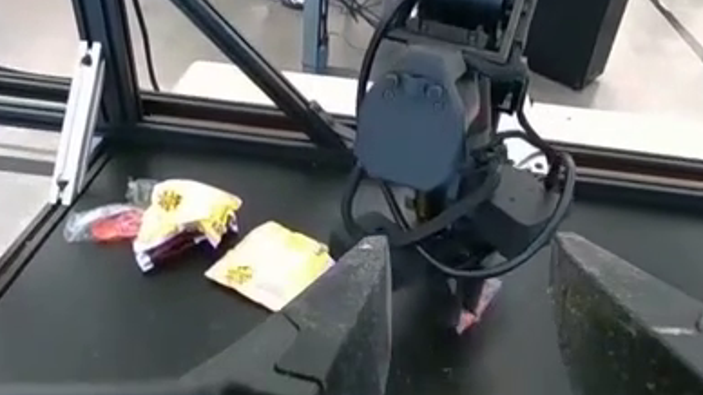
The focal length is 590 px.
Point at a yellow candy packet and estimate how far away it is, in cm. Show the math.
Location: (276, 261)
Edge pixels: (241, 292), (305, 235)
Size in the image = sqrt((305 - 241)^2 + (292 - 235)^2) = 86 px
Real size ≈ 7.4 cm
Distance = focal length * real size / size in the image = 590 * 7.4 / 86 = 50.8 cm
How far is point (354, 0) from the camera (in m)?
2.520
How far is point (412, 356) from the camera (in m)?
0.434
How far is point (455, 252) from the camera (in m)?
0.406
